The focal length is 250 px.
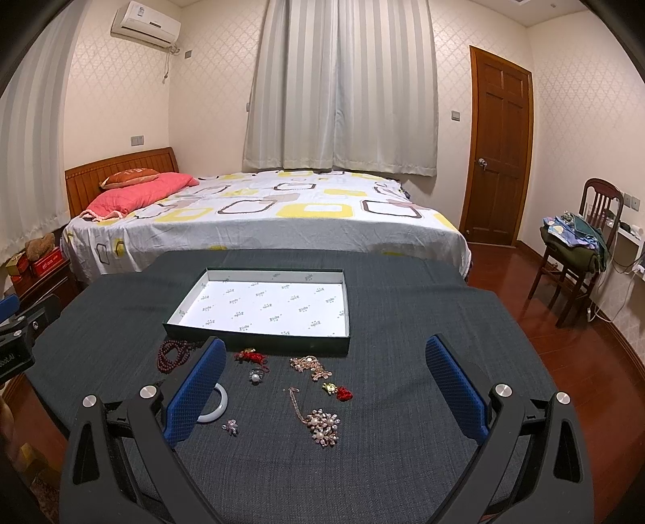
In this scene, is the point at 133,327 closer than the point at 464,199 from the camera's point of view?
Yes

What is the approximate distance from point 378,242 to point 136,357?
703mm

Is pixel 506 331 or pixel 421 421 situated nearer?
pixel 421 421

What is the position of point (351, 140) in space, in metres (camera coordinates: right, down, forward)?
(0.207, -1.066, 1.823)

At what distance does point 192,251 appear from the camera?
2.516 ft

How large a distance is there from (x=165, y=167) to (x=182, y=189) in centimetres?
71.2

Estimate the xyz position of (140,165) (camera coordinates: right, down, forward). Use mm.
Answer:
(-1604, -901, 1545)

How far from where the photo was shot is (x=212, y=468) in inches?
7.64

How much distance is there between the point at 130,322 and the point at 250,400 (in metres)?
0.343

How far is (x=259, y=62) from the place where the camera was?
4.982ft

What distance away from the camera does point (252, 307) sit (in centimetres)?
47.6

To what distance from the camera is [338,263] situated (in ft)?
2.241

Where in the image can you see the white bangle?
[216,403]

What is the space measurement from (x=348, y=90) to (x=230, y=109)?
3.563ft

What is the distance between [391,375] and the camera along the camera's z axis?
0.334 meters

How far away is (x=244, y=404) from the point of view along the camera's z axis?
0.287 metres

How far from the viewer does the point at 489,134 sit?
1688 mm
